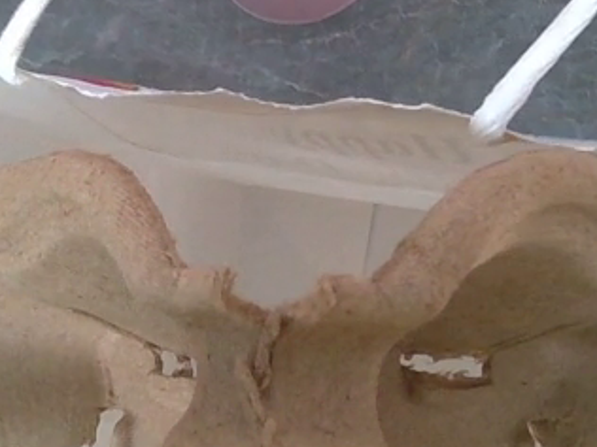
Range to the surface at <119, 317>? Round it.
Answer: 10 cm
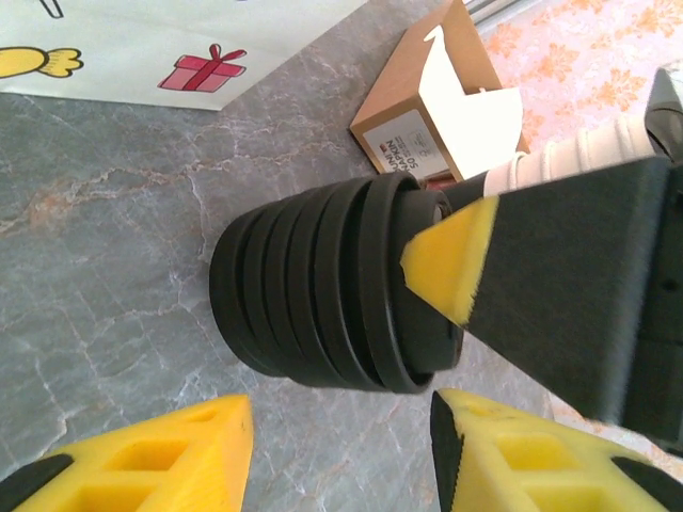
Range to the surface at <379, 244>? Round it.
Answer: 14 cm
